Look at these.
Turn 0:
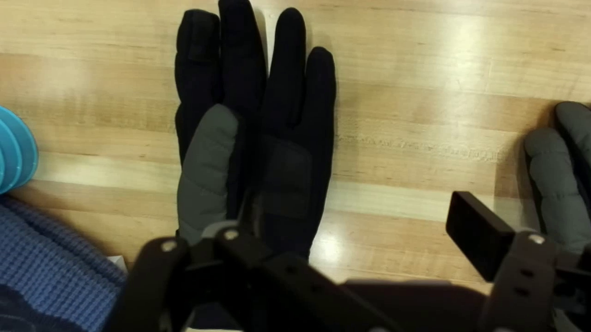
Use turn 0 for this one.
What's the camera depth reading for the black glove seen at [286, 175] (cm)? about 24.7 cm
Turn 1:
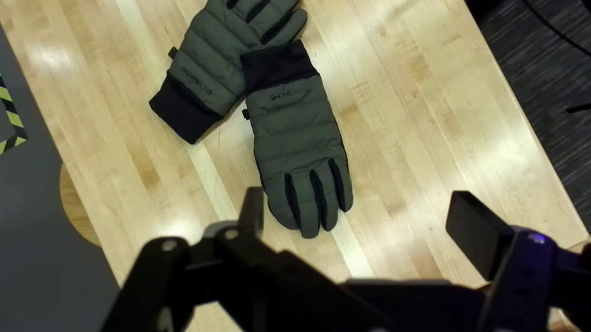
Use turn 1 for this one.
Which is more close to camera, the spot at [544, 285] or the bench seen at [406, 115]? the spot at [544, 285]
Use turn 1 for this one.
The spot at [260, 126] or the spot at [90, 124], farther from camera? the spot at [90, 124]
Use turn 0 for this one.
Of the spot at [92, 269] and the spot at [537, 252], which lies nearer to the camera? the spot at [537, 252]
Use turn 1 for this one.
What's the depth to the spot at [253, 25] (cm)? about 42.1 cm
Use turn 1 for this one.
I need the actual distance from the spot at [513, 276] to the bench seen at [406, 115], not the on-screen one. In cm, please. about 38.1 cm
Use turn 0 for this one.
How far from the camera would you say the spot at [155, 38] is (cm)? about 26.3 cm
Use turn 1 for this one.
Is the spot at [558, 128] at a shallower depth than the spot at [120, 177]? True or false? false
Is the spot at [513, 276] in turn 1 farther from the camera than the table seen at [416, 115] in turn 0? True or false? false
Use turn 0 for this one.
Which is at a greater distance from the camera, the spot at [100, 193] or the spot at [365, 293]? the spot at [100, 193]
